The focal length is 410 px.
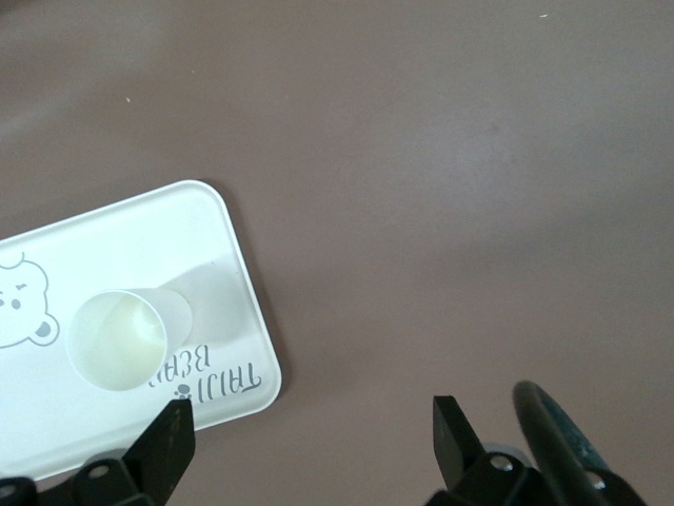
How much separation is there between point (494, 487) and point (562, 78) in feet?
1.26

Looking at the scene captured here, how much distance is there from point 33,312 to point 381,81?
38.8cm

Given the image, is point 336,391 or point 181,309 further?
point 336,391

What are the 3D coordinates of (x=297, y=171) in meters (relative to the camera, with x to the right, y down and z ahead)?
(-0.038, -0.076, 0.371)

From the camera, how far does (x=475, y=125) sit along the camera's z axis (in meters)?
0.37

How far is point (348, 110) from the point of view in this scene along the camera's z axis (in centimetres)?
36.8

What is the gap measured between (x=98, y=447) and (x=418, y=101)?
0.44 metres

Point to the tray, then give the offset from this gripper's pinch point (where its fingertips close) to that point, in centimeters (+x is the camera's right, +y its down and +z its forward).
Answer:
(226, 264), offset (-9.3, -5.1, 21.0)

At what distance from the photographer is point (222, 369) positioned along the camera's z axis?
1.247 ft

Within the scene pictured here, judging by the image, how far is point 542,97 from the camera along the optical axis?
36.6cm

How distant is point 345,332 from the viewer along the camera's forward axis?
38.0 cm

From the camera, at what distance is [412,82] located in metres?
0.37

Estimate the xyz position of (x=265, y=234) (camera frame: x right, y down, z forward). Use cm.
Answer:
(-6.8, -1.9, 37.5)

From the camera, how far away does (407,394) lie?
0.38 m

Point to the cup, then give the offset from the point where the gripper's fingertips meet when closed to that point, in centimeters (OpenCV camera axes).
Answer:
(118, 337), offset (-17.6, 1.0, 17.8)

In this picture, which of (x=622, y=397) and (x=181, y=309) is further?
(x=622, y=397)

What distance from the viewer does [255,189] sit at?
37.3 centimetres

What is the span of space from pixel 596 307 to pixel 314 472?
30.8 centimetres
